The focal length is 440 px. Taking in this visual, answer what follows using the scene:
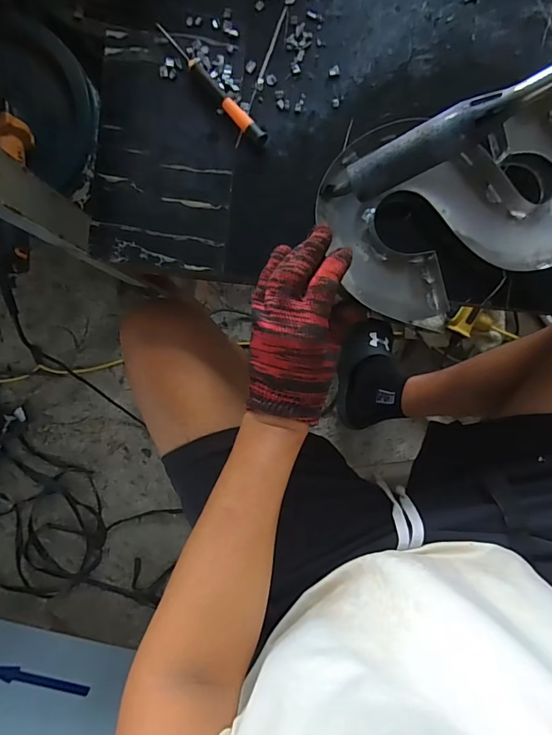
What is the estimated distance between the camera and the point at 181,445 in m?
0.45

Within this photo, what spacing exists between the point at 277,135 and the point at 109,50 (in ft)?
0.56

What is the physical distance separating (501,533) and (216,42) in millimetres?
547

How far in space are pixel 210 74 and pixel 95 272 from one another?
26.34 inches

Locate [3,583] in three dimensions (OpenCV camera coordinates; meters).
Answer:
(-0.616, 0.489, 0.981)

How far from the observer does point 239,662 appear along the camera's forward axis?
33.4 centimetres

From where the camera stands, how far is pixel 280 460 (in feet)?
1.25

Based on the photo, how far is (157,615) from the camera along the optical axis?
0.35m

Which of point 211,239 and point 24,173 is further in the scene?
point 24,173

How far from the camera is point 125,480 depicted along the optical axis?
0.99 meters

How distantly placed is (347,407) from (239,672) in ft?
2.12

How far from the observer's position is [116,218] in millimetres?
405

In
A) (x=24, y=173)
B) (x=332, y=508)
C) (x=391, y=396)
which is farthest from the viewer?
(x=391, y=396)

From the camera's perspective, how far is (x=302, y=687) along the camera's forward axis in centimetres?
28.7

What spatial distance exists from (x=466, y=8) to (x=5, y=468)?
3.691ft

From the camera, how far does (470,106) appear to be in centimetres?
31.0

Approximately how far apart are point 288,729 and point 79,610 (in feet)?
3.08

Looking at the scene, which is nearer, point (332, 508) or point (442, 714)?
point (442, 714)

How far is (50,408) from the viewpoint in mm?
989

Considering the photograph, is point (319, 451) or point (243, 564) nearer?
point (243, 564)

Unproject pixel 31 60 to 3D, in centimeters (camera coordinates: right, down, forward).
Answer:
(-34.4, -43.2, 62.0)

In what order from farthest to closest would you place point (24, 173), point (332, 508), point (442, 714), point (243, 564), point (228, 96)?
point (332, 508) → point (24, 173) → point (228, 96) → point (243, 564) → point (442, 714)

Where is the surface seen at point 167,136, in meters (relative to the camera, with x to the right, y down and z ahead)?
(-0.100, -0.213, 0.405)
